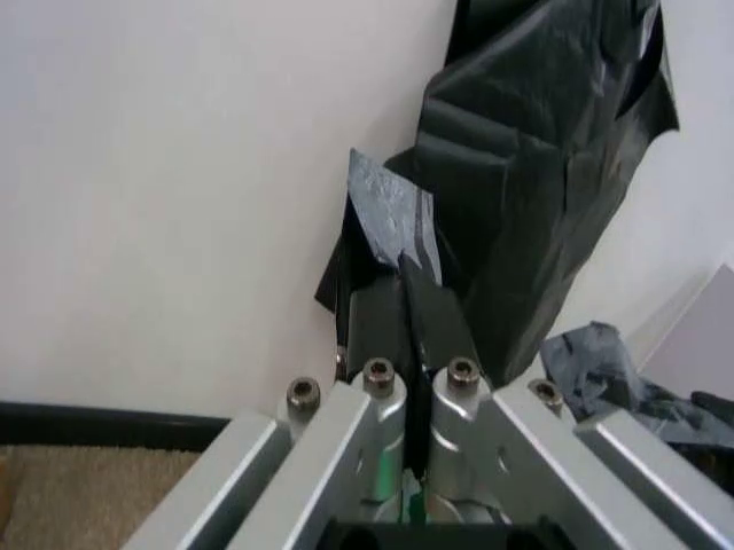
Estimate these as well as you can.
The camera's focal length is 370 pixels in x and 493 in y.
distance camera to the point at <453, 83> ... 12.2 inches
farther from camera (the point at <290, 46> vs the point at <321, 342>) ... the point at <321, 342>
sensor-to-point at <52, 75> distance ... 10.4 inches
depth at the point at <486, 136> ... 12.5 inches
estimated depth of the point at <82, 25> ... 10.1 inches
